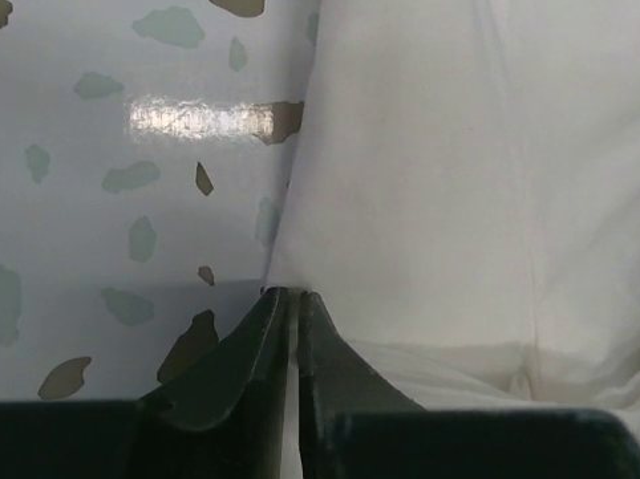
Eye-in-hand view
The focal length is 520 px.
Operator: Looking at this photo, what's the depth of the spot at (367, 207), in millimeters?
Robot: 152 mm.
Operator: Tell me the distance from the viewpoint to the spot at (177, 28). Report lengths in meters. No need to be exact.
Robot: 0.13 m.
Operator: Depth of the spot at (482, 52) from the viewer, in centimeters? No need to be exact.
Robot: 16 cm.
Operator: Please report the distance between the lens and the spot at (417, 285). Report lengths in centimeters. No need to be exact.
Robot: 17 cm.
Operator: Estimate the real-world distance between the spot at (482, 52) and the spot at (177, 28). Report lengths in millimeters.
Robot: 92 mm.
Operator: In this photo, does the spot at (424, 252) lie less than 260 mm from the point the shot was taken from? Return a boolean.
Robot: True
